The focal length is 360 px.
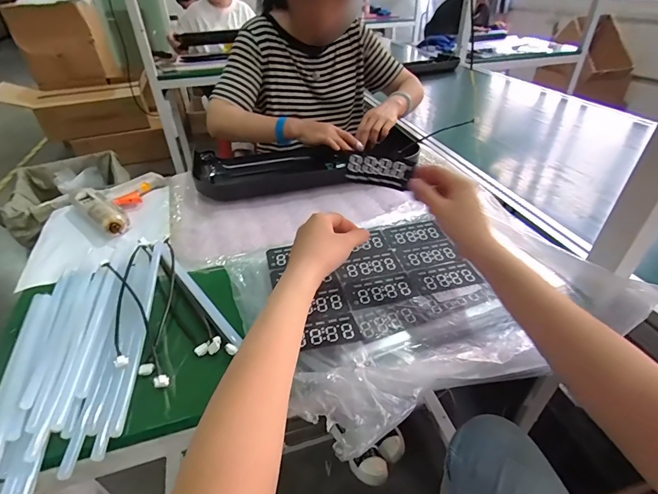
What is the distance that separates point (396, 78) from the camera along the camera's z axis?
1.039 metres

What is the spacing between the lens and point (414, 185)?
45.8 cm

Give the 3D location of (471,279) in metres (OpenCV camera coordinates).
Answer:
(0.198, 0.045, 0.502)

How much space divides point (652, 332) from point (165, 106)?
1968 millimetres

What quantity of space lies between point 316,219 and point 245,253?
0.211 m

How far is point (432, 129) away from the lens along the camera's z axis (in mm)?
2051

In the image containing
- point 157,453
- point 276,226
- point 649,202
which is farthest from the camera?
point 276,226

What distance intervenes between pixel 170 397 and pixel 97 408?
0.071 m

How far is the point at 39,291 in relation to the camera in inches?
20.29

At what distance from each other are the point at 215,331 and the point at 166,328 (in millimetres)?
65

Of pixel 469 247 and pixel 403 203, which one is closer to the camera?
pixel 469 247

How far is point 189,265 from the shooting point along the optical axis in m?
0.558

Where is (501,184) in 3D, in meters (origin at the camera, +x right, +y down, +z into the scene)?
(0.358, -0.130, 0.752)

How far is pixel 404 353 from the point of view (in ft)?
1.322

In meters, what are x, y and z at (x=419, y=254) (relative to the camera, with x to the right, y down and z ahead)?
(0.137, 0.011, 0.548)

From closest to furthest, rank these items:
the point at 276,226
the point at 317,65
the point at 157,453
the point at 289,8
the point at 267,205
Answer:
the point at 157,453
the point at 276,226
the point at 267,205
the point at 289,8
the point at 317,65

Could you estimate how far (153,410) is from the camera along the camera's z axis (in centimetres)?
37.9

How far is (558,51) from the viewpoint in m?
1.888

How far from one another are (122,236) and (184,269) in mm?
173

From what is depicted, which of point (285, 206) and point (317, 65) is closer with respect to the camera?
point (285, 206)

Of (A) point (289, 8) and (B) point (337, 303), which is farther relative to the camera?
(A) point (289, 8)

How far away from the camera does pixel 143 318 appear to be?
461mm

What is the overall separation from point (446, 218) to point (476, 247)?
4.6cm
